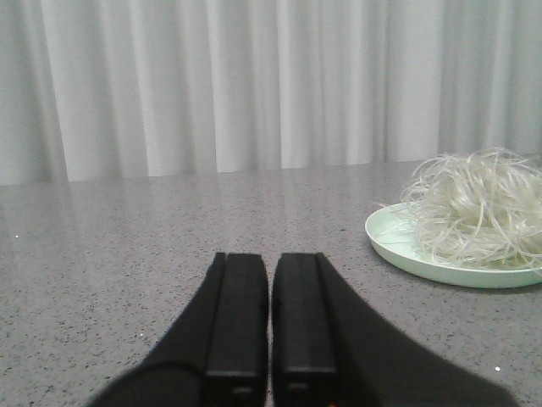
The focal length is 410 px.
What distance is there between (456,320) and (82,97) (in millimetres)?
722

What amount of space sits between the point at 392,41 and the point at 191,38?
14.51 inches

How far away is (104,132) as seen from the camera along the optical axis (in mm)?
799

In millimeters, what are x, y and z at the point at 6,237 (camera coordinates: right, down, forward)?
(-331, 66, 523)

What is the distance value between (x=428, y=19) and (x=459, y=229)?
0.517 metres

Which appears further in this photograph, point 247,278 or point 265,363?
point 247,278

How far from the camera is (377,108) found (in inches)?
31.84

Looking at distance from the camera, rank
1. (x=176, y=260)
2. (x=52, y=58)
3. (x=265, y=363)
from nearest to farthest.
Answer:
(x=265, y=363)
(x=176, y=260)
(x=52, y=58)

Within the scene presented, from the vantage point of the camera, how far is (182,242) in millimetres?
470

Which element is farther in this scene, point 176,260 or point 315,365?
point 176,260

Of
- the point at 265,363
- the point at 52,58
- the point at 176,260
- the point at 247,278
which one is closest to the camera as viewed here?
the point at 265,363

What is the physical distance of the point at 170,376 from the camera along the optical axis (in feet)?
0.211

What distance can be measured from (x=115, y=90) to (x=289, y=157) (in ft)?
1.143

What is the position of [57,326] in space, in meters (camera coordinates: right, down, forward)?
(-0.165, 0.109, 0.322)

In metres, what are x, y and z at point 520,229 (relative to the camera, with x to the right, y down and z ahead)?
(0.202, 0.036, 0.340)

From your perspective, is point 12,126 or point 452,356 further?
point 12,126

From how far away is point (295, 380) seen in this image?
0.241ft

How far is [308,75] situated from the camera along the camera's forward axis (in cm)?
77.2

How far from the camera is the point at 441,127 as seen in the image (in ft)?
2.648

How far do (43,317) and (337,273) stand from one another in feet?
1.049

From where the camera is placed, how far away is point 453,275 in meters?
0.334

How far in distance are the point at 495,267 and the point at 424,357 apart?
0.331 m

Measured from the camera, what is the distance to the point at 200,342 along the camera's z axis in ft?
0.245
